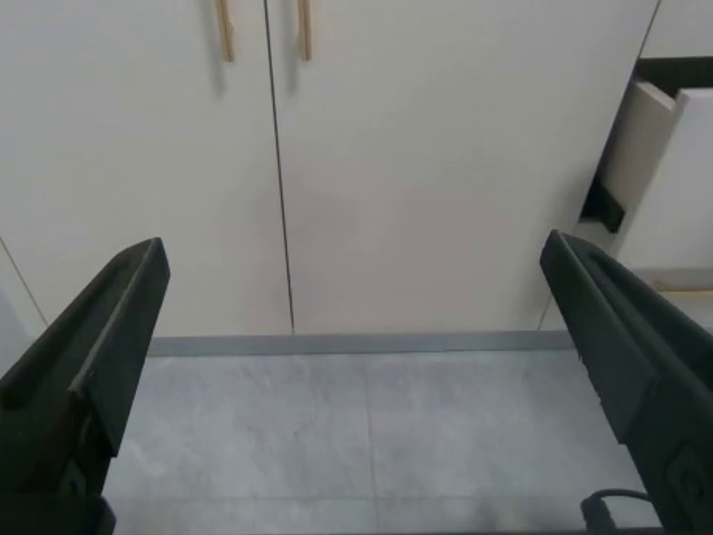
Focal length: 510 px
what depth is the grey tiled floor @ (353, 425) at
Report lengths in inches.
34.2in

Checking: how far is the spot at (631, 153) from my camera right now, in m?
0.641m

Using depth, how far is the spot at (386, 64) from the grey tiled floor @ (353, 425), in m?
0.584m

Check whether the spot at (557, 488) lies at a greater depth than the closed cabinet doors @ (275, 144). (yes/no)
Yes

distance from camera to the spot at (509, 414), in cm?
89.5cm

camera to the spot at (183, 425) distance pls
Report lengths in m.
0.850m

